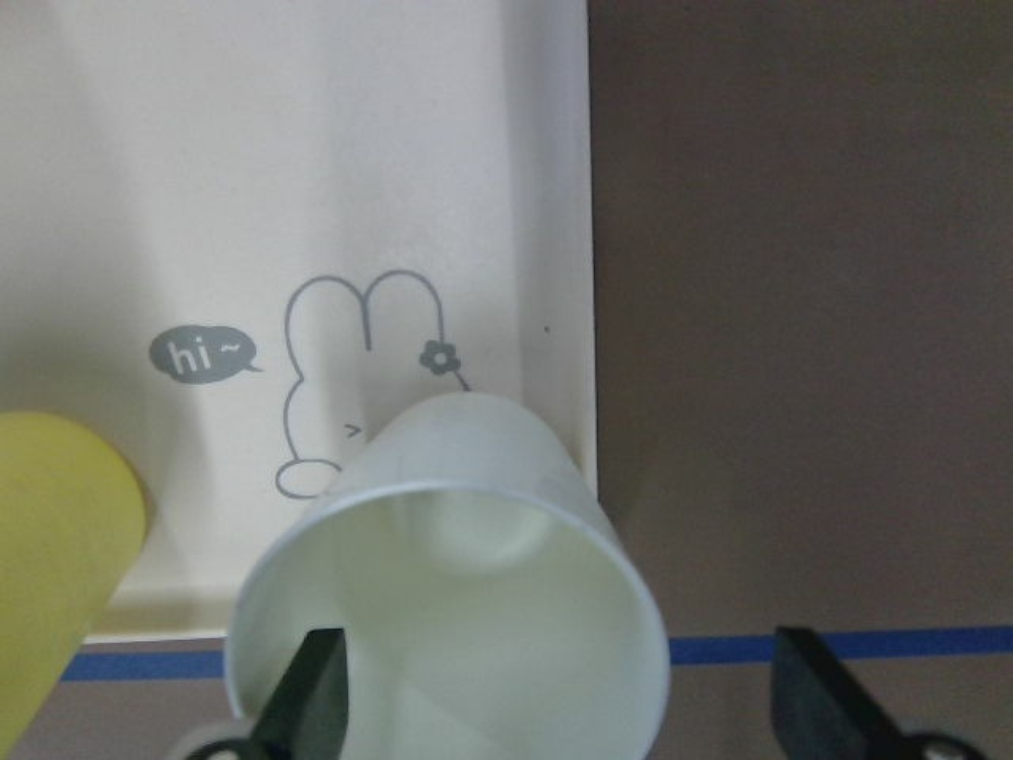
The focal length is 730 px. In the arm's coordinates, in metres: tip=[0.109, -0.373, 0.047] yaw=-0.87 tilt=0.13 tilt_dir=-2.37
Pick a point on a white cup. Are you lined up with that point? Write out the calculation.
White cup: pixel (469, 566)
Where the gripper would land: (564, 623)
Gap right in the image ≈ -0.025 m
Gap up in the image ≈ -0.011 m (as if seen from straight overhead; perspective puts the point's pixel above the landing spot)
Image right, in the arm's axes = (cos(yaw), sin(yaw)) = (cos(-0.87), sin(-0.87)) = (0.645, -0.764)
Image up, in the arm's axes = (-sin(yaw), cos(yaw)) = (0.764, 0.645)
Move = gap right · image right + gap up · image up = -0.025 · (0.645, -0.764) + (-0.011) · (0.764, 0.645) = (-0.025, 0.012) m
Goal = tip + move = (0.109, -0.373) + (-0.025, 0.012) = (0.084, -0.361) m
Length of the move = √((-0.025)² + 0.012²) = 0.028 m
Lined up (within 0.02 m)? 0.028 ≥ 0.02, so no
